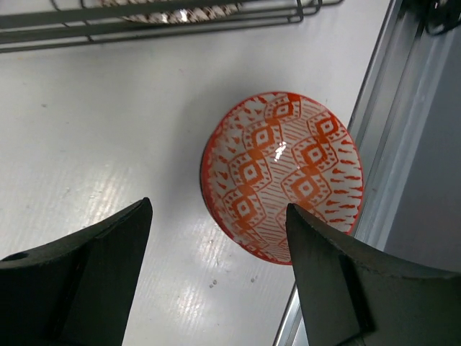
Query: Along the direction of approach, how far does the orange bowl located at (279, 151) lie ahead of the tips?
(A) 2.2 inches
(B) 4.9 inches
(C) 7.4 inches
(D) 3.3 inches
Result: D
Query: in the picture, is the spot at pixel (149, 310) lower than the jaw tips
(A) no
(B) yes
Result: B
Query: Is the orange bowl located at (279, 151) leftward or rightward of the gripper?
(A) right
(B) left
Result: A
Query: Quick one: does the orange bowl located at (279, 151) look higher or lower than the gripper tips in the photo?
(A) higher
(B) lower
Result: A
